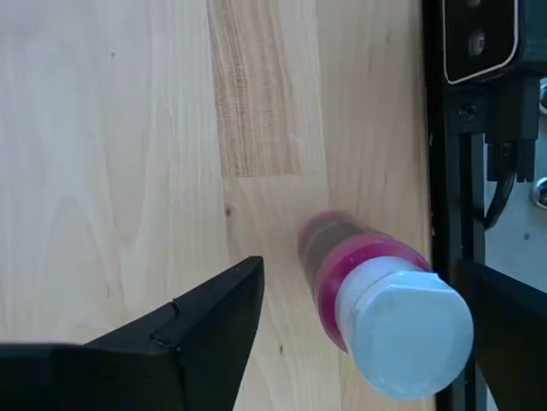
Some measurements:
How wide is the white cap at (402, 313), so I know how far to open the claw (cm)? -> Roughly 3.2 cm.
